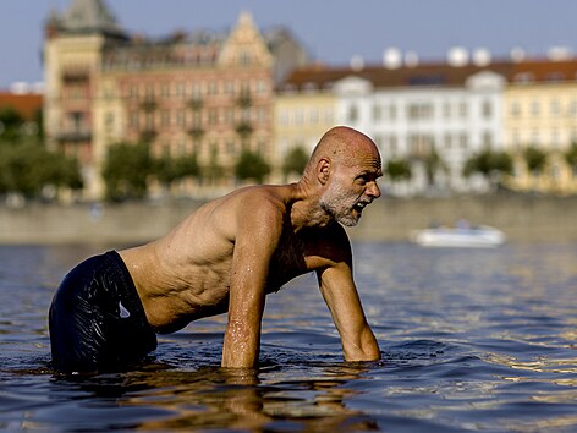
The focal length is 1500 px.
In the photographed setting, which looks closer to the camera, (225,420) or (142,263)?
(225,420)

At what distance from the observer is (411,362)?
35.7 feet

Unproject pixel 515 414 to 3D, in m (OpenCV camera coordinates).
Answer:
(1.25, 1.09, 8.24)

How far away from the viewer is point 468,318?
1732 centimetres

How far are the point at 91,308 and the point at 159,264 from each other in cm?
51

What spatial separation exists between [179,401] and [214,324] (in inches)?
276

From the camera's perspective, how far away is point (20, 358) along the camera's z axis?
37.5 ft

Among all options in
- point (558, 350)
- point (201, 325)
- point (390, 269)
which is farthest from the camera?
point (390, 269)

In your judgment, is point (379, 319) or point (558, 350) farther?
point (379, 319)

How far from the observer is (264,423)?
772 centimetres

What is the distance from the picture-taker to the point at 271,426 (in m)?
7.64

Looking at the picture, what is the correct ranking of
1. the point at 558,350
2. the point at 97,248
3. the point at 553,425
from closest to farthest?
the point at 553,425 < the point at 558,350 < the point at 97,248

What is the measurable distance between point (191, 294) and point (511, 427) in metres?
2.58

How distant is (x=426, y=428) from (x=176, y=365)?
10.6 ft

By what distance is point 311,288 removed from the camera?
1065 inches

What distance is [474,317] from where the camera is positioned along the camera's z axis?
17.6 m

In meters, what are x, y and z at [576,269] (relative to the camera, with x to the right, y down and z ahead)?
(7.21, 1.33, 37.51)

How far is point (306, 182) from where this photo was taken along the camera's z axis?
357 inches

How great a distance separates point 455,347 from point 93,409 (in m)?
4.95

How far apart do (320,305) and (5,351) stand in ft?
27.2

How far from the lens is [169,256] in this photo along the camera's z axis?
946cm

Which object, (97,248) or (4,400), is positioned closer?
(4,400)

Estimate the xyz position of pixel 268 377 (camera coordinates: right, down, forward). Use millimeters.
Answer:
(-131, 1041, 9721)
